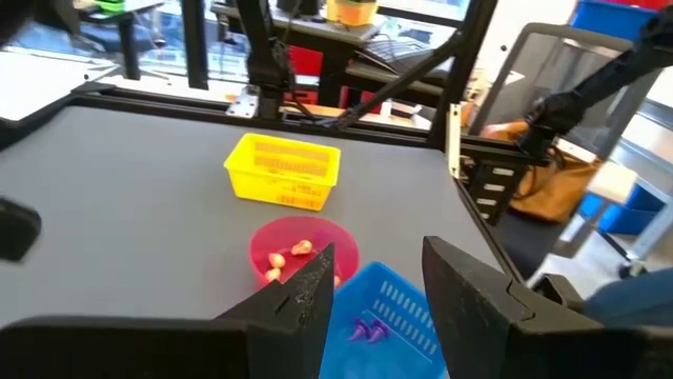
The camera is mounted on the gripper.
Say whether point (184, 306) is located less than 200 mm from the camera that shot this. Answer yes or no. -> no
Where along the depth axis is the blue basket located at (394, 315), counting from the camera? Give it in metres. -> It's 0.354 m away.
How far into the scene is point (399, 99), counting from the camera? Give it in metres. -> Roughly 0.972 m from the viewpoint.
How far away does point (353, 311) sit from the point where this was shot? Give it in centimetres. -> It's 35.4 cm away.
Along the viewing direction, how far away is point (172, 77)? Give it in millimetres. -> Approximately 2798 mm.
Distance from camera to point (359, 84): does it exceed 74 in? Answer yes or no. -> no
